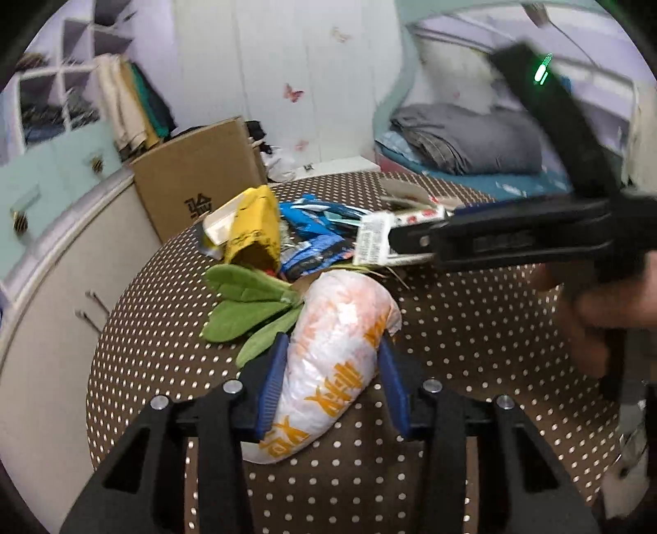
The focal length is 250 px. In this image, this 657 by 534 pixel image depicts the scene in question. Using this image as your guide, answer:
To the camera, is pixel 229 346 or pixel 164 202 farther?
pixel 164 202

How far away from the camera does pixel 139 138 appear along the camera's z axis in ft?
2.338

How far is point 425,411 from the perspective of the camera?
0.066 meters

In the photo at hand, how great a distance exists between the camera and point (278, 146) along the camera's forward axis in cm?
141.3

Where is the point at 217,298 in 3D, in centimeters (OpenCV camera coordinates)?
(-10.9, 2.3, 22.6)

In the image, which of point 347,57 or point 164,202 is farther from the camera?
point 347,57

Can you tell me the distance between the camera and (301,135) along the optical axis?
1410 mm

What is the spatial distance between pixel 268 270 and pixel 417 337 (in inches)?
5.12

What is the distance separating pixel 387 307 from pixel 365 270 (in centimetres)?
7.8

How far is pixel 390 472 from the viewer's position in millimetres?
103

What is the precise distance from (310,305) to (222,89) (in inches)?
61.77

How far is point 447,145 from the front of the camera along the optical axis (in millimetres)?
1010

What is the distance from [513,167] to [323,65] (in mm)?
1271

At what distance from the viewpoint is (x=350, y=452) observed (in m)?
0.116

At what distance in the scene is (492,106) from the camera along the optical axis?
4.739ft

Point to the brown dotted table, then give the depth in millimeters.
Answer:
(472,337), 161 millimeters

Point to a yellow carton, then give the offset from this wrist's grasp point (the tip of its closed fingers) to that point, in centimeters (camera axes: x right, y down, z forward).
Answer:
(254, 230), offset (-5.9, -6.9, 6.1)

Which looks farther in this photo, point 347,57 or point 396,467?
point 347,57

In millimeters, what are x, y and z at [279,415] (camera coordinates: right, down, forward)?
(-22, 61, 95)
